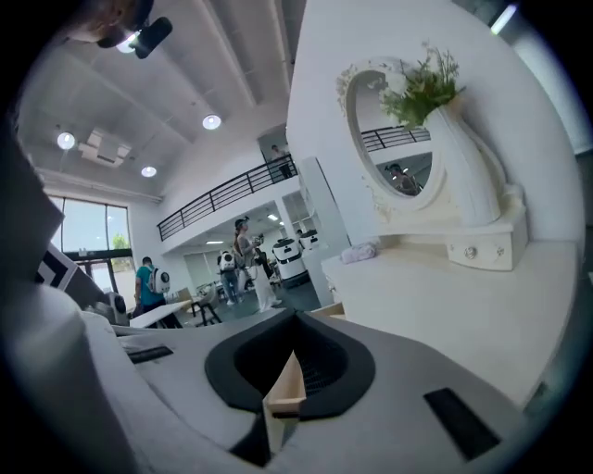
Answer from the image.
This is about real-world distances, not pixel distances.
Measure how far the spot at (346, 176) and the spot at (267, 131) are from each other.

435.9 cm.

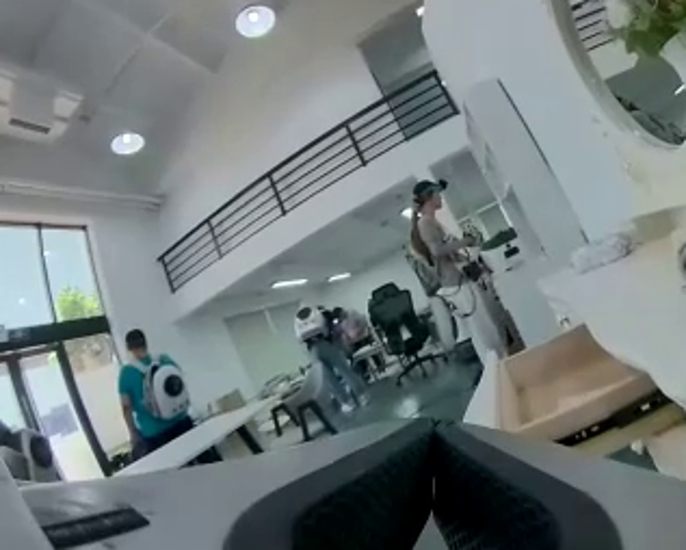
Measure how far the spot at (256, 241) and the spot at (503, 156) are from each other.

433.4 cm.

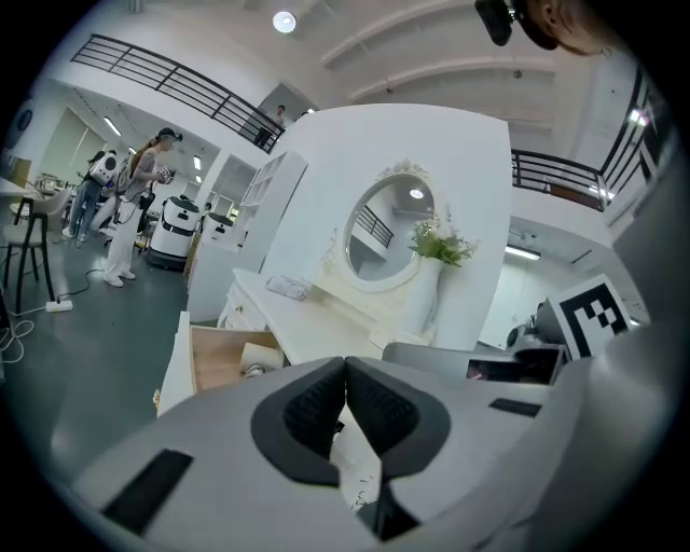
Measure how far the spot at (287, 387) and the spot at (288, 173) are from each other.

179.5 cm.

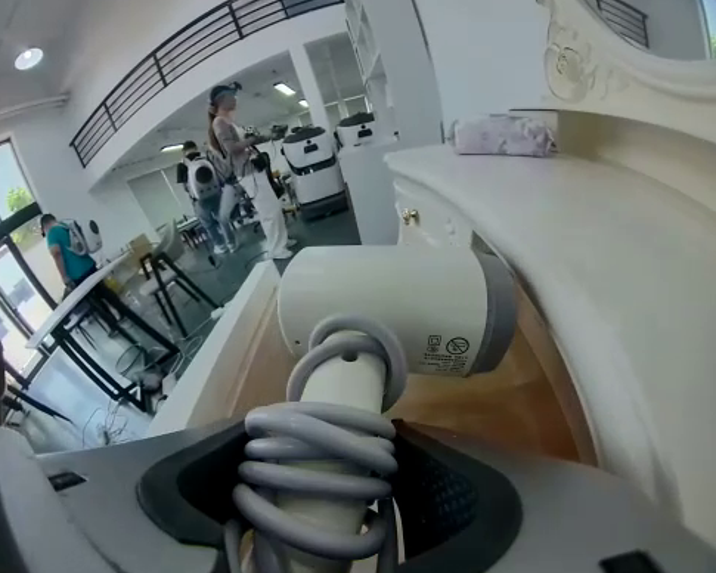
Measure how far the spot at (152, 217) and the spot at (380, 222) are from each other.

614.0 cm.

